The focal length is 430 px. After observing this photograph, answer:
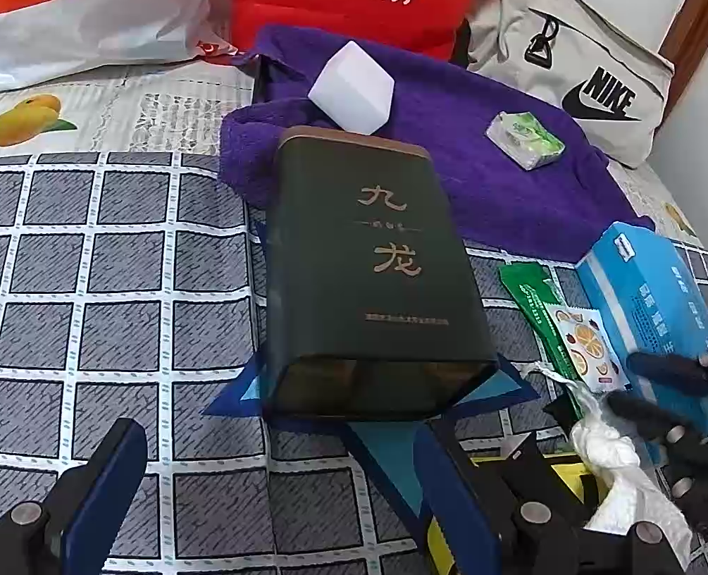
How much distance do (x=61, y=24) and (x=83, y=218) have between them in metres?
0.172

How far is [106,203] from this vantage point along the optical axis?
0.196m

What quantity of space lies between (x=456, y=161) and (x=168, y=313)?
24.6 cm

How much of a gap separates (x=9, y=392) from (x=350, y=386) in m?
0.144

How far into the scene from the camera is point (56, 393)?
14.5 cm

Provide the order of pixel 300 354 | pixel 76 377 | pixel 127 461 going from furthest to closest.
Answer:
pixel 76 377, pixel 300 354, pixel 127 461

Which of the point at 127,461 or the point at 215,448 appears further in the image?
the point at 215,448

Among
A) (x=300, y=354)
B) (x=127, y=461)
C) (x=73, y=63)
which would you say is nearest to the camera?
(x=127, y=461)

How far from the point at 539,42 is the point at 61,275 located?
0.487 m

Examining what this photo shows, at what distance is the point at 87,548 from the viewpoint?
0.194ft

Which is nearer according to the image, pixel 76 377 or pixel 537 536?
pixel 537 536

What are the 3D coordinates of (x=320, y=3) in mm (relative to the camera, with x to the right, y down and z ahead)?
(-19, -262, 337)

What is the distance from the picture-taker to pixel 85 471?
73mm

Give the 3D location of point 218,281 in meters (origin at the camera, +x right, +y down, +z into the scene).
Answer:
(-0.064, -0.003, 0.198)

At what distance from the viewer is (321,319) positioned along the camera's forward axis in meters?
0.136

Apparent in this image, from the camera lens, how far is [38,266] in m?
0.170

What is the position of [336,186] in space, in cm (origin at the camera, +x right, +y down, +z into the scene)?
(-0.6, -4.1, 17.3)

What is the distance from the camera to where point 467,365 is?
0.479ft

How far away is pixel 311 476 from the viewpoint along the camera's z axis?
0.536 ft

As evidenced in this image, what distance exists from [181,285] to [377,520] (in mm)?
136

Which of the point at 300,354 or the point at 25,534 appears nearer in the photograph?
the point at 25,534

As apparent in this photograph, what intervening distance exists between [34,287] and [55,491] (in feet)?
0.466

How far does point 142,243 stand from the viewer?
0.194m
